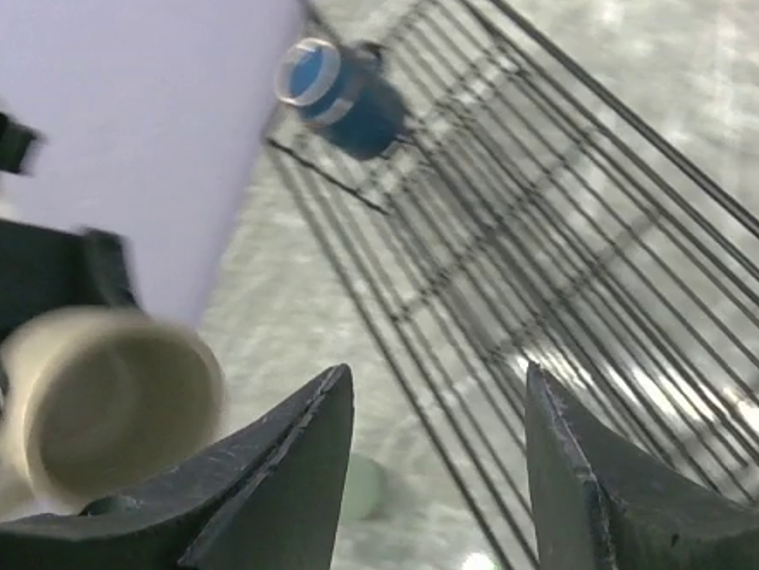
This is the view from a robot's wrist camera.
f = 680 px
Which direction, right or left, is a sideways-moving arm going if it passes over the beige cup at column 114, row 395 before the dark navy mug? right
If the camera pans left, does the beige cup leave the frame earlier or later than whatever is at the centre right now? later
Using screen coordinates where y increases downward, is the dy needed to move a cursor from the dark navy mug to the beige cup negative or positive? positive
